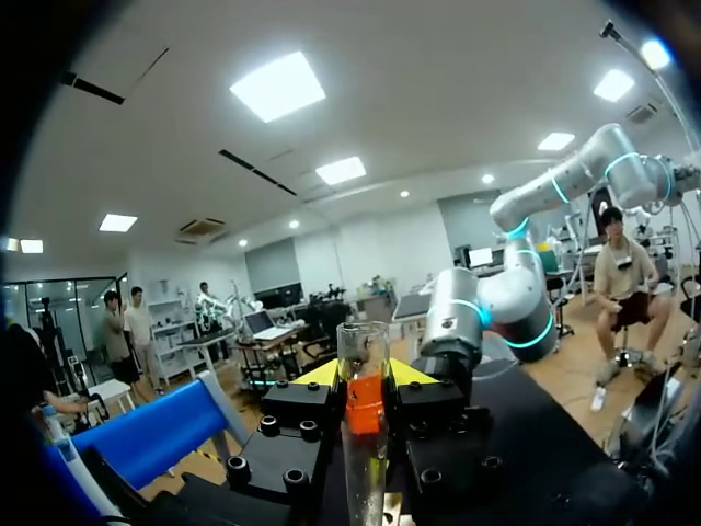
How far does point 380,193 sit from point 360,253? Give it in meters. ~1.597 m
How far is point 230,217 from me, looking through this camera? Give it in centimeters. ~349.3 cm
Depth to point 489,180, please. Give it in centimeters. ~416.6 cm
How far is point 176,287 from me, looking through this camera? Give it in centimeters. ~358.8 cm
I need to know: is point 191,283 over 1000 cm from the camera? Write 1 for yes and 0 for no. 0
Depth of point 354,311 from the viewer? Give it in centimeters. ~439.3 cm
